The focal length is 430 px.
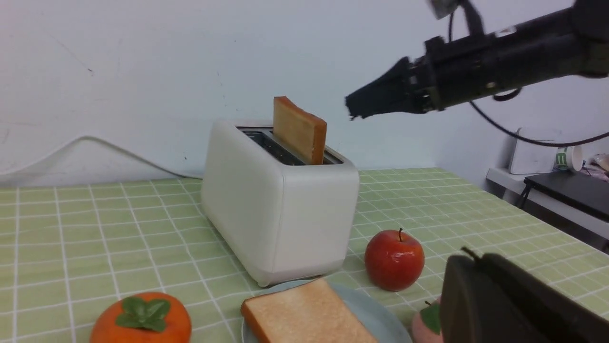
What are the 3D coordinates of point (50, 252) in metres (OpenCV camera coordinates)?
(-0.300, 0.088, 0.503)

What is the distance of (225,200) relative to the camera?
580 mm

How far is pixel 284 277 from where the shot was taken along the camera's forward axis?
0.53 metres

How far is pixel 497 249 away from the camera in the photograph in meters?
0.80

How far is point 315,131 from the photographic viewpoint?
52.4 cm

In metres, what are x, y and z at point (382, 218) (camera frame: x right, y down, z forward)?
(0.144, 0.079, 0.821)

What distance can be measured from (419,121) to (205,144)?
550 millimetres

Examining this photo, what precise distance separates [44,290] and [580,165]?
5.329 feet

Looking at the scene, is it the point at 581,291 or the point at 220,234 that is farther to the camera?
the point at 581,291

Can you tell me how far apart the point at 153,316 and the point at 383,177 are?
0.76 meters

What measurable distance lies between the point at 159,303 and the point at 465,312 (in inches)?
13.61

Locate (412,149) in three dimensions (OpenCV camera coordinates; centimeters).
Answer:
(26.8, -7.0, 110.0)

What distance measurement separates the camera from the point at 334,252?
0.56 metres

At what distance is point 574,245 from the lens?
0.91 metres

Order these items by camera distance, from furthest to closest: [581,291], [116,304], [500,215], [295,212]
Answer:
[500,215], [581,291], [295,212], [116,304]

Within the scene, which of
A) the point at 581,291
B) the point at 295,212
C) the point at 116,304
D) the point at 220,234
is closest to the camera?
the point at 116,304

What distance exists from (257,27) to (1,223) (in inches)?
18.75

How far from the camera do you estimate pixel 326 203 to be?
0.51m

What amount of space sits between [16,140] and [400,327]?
1.952 feet

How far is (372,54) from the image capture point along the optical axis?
891 millimetres

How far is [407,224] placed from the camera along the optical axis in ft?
2.69

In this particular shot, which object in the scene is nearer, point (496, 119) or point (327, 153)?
point (327, 153)

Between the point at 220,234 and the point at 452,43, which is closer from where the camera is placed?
the point at 452,43
